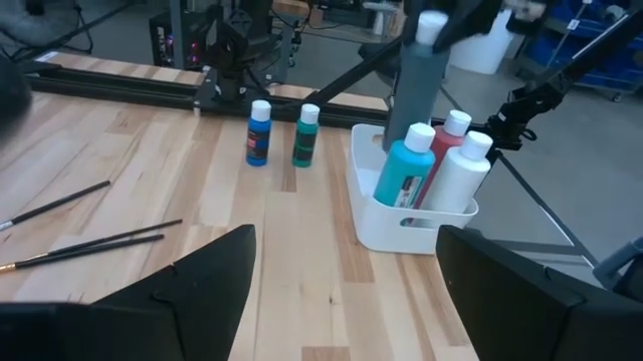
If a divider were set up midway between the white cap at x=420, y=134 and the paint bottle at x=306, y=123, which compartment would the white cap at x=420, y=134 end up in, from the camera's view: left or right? right
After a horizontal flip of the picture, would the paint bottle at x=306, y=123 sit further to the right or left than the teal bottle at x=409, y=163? right
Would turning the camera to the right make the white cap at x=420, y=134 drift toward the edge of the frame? no
